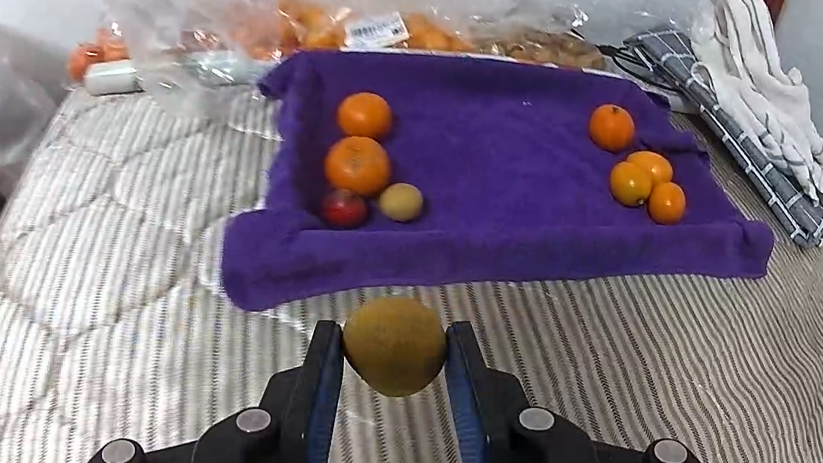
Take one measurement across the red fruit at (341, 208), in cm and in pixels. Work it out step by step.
True size ≈ 2.6 cm
Edges: (324, 207), (368, 211)
Size in pixels = √((368 − 324)² + (211 − 207)²) = 44 px
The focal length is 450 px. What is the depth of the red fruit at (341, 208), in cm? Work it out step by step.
Depth = focal length × true size ÷ size in pixels = 450 × 2.6 ÷ 44 = 26.6 cm
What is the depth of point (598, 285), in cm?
26.7
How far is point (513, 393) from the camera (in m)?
0.09
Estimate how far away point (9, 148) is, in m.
0.37
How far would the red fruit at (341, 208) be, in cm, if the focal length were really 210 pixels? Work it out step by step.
Depth = focal length × true size ÷ size in pixels = 210 × 2.6 ÷ 44 = 12.4 cm
